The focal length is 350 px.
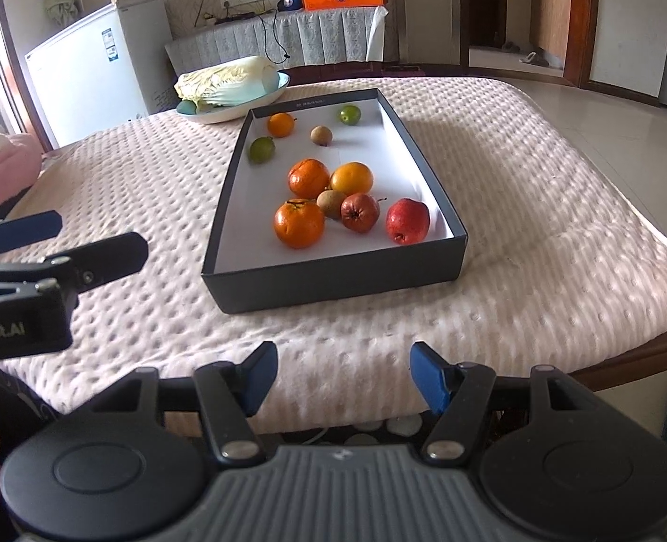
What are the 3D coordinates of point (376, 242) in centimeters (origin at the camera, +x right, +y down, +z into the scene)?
(3.3, -2.2, 27.2)

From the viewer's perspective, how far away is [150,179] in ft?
1.351

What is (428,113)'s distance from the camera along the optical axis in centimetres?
44.1

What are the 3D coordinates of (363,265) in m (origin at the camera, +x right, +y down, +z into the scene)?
(0.019, -0.003, 0.216)

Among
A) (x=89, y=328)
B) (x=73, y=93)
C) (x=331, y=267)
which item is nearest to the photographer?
(x=331, y=267)

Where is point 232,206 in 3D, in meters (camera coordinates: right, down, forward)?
(-0.089, -0.056, 0.294)

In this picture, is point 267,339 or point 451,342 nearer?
point 451,342

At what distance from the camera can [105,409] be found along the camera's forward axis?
0.067 meters

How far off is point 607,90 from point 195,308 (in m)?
2.908

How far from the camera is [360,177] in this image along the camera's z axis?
29.2cm

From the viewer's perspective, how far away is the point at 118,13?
1.152 m

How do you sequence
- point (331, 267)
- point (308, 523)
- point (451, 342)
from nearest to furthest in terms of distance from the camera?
point (308, 523)
point (451, 342)
point (331, 267)

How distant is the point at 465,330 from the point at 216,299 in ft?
0.526

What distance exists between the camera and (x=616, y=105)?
65.35 inches

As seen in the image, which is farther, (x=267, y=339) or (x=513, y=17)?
(x=513, y=17)

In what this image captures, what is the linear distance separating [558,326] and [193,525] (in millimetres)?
220

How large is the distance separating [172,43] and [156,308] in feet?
6.371

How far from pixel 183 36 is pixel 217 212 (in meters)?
2.165

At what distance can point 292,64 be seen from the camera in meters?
1.608

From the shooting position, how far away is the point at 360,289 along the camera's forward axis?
233 millimetres

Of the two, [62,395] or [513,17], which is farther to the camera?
[513,17]

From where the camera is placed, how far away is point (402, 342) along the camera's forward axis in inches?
7.84

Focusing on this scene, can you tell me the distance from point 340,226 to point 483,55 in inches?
115.63
